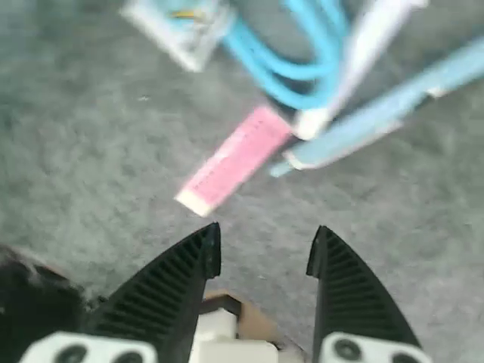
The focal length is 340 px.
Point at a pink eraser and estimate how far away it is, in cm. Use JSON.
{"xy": [262, 131], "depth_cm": 15.6}
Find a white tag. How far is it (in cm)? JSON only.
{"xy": [189, 33], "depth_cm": 12.7}
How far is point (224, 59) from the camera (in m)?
0.14
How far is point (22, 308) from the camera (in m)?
0.19
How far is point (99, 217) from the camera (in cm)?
18.1
